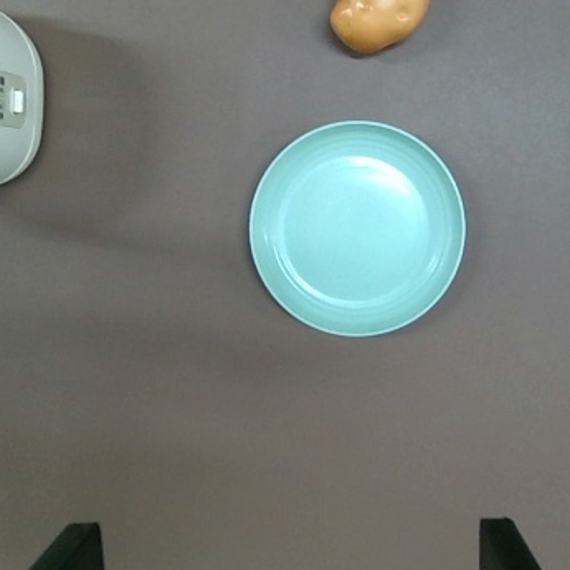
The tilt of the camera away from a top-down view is 11°.
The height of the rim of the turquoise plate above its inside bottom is 0.015 meters.
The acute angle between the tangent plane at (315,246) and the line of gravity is 89°.
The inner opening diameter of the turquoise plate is 0.183 meters.
